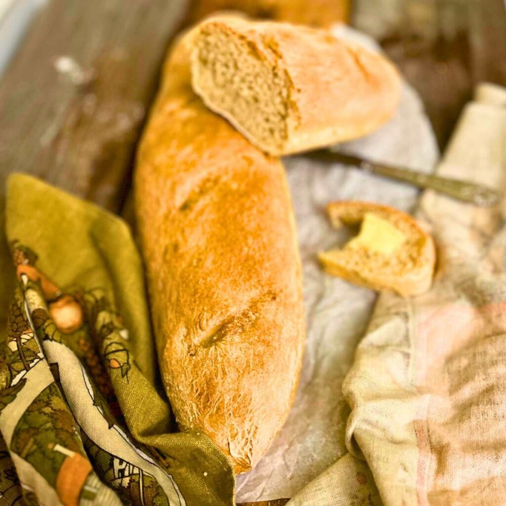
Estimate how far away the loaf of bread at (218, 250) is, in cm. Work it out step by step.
Edges: (184, 33), (255, 464)
True span across the line of sight ~ 26.7 cm
Apparent span = sqrt((255 - 184)**2 + (464 - 33)**2) = 437 px
Focal length ~ 810 px
Depth = focal length * true span / apparent span = 810 * 26.7 / 437 = 49.5 cm
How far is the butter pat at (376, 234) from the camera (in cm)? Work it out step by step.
Edges: (362, 218), (404, 244)
True span across the line of sight ~ 3.4 cm
Apparent span = sqrt((404 - 362)**2 + (244 - 218)**2) = 49 px
Depth = focal length * true span / apparent span = 810 * 3.4 / 49 = 56.2 cm
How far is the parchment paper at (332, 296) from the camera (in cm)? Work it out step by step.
Edges: (404, 83), (272, 497)
True span across the line of sight ~ 29.1 cm
Apparent span = sqrt((404 - 272)**2 + (497 - 83)**2) = 435 px
Depth = focal length * true span / apparent span = 810 * 29.1 / 435 = 54.2 cm
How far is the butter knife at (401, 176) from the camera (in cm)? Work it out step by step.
Edges: (304, 153), (498, 201)
True span across the line of sight ~ 14.7 cm
Apparent span = sqrt((498 - 304)**2 + (201 - 153)**2) = 200 px
Depth = focal length * true span / apparent span = 810 * 14.7 / 200 = 59.5 cm
